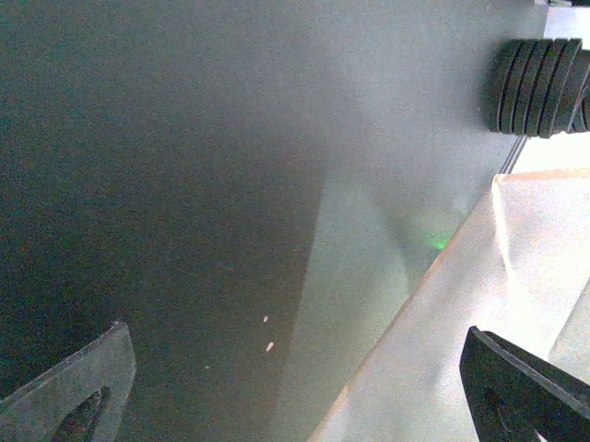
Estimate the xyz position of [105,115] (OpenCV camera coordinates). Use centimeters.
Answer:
(-4.5, -2.5, 8.4)

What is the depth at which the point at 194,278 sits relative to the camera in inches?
4.74

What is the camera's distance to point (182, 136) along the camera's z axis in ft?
0.331

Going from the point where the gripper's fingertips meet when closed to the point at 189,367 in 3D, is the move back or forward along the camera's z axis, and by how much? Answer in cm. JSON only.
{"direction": "forward", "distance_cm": 3.6}

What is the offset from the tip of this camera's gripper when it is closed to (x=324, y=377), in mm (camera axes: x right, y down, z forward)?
(18, 64, 133)

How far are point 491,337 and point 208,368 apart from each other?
10.1 centimetres

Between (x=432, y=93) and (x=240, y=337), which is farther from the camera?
(x=432, y=93)

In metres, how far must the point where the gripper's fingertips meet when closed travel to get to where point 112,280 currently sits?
0.053

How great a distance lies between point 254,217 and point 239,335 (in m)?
0.051

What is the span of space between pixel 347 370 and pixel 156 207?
205mm

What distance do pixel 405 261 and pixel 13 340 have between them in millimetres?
250

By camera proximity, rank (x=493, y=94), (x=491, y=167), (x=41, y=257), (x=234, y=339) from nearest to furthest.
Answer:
(x=41, y=257), (x=234, y=339), (x=493, y=94), (x=491, y=167)

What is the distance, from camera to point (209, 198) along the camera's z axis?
0.115 metres

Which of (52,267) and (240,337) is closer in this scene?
(52,267)

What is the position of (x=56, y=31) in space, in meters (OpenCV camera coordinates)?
(-0.048, -0.039, 0.072)

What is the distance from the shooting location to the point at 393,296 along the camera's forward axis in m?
0.284

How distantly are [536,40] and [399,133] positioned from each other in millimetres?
228

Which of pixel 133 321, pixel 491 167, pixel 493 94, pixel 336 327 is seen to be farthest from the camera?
pixel 491 167

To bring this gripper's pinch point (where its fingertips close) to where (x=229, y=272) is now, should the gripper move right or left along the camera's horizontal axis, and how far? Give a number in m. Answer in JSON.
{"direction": "left", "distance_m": 0.025}

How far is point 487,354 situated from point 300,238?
0.306 feet

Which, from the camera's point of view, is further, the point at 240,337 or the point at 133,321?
the point at 240,337

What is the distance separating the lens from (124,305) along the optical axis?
0.103 m

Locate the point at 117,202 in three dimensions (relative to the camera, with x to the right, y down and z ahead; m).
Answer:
(-0.046, -0.006, 0.092)

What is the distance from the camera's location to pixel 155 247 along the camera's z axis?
0.105m

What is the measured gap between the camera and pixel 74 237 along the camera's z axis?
0.086 meters

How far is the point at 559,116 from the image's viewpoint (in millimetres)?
324

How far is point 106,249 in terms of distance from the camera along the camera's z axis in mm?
93
